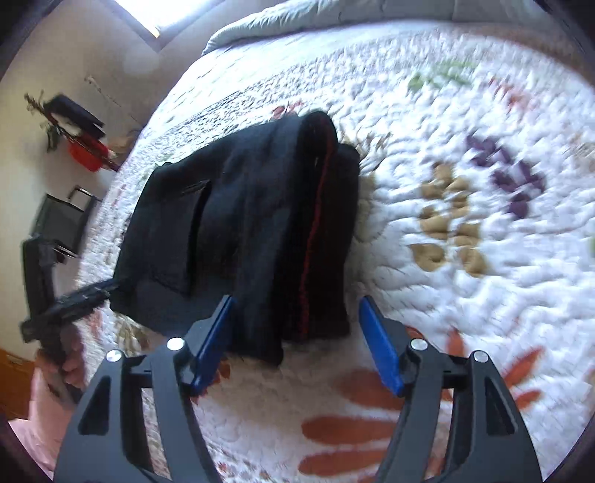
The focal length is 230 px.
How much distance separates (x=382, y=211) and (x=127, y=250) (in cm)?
30.8

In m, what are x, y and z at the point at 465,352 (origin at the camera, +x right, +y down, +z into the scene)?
(0.099, 0.065, 0.099)

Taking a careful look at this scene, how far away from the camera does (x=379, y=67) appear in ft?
0.81

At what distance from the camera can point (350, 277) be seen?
0.15 metres

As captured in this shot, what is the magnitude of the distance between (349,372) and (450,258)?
0.10 m

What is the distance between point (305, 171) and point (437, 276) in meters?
0.11

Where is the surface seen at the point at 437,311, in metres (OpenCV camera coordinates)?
(0.085, 0.041, 0.119)

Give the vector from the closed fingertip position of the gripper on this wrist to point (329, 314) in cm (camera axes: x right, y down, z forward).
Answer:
(1.7, 0.5, 0.3)

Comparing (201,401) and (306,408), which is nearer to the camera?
(306,408)

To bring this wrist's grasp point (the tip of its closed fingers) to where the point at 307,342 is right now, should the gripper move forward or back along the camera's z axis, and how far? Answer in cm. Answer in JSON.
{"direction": "forward", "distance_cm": 2.4}

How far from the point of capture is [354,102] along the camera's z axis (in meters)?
0.23

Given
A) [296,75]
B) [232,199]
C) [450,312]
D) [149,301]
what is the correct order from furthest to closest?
[296,75] → [149,301] → [232,199] → [450,312]

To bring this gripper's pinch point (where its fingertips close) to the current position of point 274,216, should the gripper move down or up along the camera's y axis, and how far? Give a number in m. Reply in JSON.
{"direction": "up", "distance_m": 0.053}

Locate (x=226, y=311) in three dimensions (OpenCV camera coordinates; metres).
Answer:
(-0.035, 0.032, 0.104)

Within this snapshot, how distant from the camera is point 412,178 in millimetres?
160

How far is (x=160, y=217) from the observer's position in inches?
8.88

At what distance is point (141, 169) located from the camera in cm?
52.4

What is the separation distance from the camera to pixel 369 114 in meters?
0.21

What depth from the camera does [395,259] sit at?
0.14 m

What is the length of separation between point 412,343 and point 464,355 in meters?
0.07

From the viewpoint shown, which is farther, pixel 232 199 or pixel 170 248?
pixel 170 248

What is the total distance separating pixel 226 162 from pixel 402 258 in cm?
15.0

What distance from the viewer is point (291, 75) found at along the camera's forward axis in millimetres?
358

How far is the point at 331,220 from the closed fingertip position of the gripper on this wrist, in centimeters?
5.7

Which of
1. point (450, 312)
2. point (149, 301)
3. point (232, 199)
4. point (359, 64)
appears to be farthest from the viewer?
point (359, 64)

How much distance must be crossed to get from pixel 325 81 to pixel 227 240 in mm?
299
